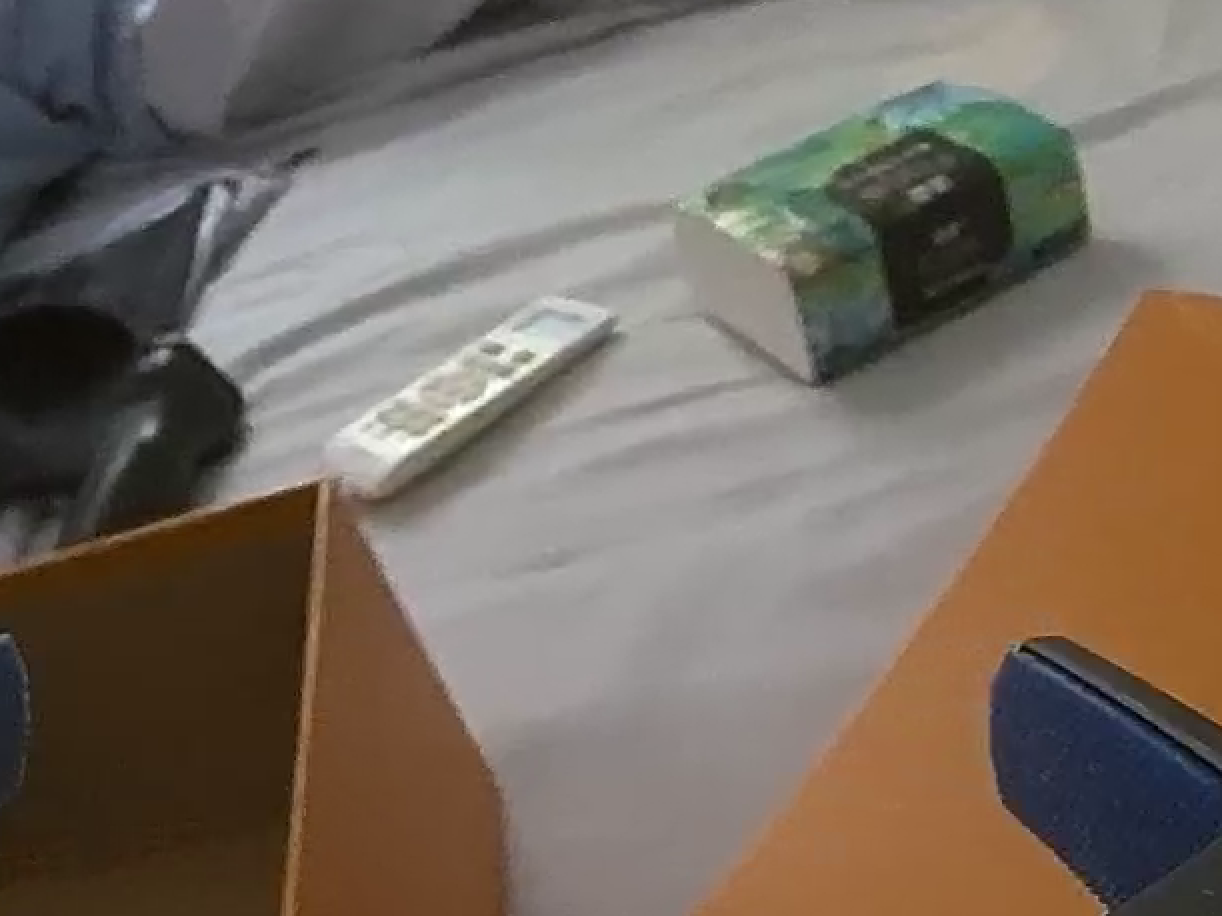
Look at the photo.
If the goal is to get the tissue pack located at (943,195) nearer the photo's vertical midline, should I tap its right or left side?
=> right
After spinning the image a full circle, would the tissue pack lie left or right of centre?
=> right
